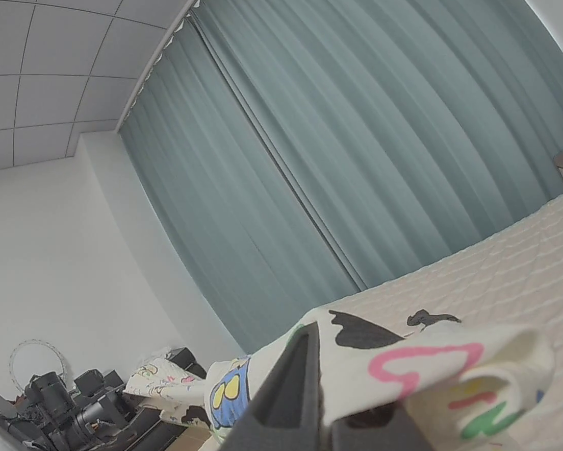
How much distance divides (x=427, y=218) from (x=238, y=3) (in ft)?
6.33

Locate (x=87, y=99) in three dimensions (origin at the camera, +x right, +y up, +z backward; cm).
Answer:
(-186.6, 109.6, -202.6)

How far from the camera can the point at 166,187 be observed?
8.089 feet

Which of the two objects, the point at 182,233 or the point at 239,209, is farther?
the point at 182,233

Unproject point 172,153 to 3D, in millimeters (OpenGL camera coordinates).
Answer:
(-1011, 628, -2281)

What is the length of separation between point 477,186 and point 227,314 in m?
2.35

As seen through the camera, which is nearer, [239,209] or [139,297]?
[239,209]

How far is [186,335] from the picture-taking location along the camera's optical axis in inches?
94.09

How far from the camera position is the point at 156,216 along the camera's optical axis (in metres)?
2.69

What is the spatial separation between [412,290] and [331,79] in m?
1.21

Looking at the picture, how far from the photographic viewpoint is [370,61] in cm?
120.3

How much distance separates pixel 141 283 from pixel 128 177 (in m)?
1.10

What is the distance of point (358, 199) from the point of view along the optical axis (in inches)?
59.32

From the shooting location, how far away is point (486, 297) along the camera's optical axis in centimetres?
69.3

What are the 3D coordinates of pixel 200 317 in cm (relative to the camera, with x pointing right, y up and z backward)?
(-80.8, -91.4, -255.0)

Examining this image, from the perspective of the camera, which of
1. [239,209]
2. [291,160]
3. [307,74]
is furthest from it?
[239,209]

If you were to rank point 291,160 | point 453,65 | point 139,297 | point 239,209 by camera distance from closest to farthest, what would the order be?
point 453,65, point 291,160, point 239,209, point 139,297

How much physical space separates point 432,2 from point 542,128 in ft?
2.96

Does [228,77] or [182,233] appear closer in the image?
[228,77]

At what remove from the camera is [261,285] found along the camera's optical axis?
2.17 metres

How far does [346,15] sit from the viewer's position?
1.18m

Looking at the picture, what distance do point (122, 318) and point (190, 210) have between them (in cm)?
123.3

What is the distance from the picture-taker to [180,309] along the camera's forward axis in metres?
2.46
